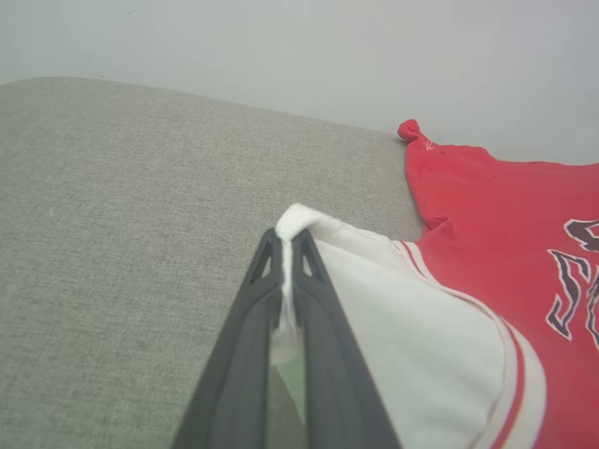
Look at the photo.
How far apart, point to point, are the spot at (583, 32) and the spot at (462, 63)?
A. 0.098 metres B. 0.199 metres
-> B.
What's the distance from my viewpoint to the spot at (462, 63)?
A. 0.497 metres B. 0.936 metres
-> A.
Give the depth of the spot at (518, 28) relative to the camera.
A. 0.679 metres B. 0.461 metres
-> B.
